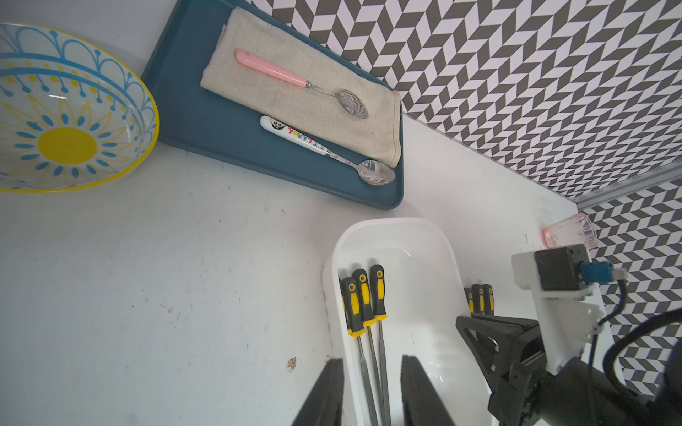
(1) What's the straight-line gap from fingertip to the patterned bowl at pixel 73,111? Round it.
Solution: My estimate: 13 in.
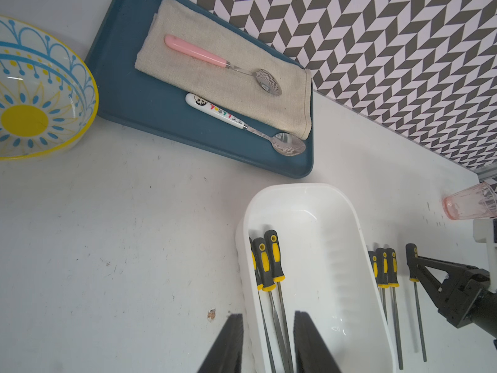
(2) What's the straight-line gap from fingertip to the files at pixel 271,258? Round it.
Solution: My estimate: 7 in.
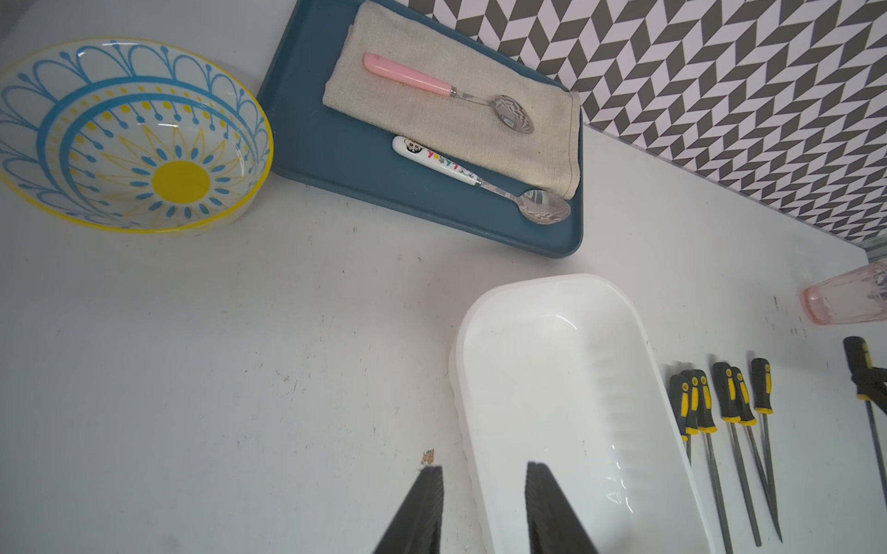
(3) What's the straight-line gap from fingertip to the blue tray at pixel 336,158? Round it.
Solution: My estimate: 11 in.
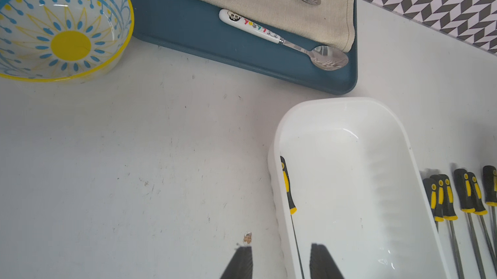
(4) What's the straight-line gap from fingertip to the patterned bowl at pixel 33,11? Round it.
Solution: My estimate: 12 in.
